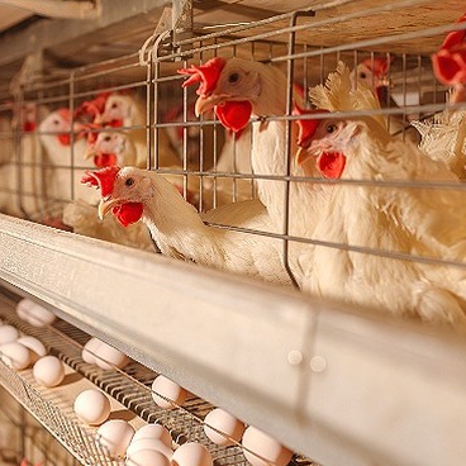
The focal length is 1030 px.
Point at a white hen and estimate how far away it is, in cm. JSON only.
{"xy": [190, 224], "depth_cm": 91.4}
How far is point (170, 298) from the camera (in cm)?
64.4
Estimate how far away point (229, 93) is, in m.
0.88
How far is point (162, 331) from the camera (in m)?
0.64
